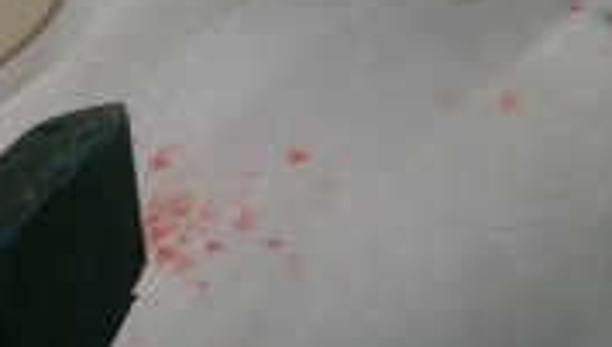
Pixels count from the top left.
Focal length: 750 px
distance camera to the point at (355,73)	16.9 cm
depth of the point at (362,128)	16.0 cm
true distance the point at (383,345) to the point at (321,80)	6.6 cm
